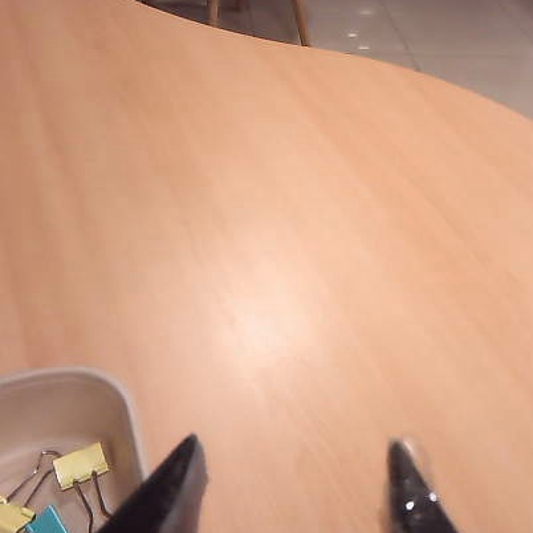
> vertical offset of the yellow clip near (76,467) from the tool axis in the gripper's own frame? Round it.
0.21 m down
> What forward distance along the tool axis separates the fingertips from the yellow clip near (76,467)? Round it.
approx. 0.15 m
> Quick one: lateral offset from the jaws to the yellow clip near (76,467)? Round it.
0.14 m to the left
